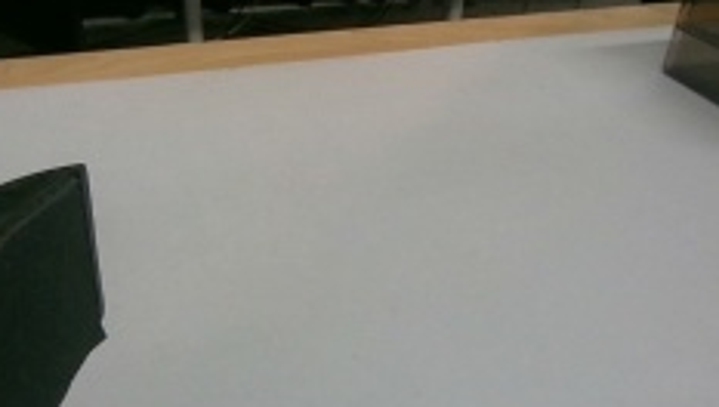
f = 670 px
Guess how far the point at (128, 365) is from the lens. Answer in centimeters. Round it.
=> 23 centimeters
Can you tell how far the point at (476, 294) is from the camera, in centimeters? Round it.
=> 27 centimeters
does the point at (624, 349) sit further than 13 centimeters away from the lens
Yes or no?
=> yes
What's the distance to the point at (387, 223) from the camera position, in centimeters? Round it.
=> 30 centimeters
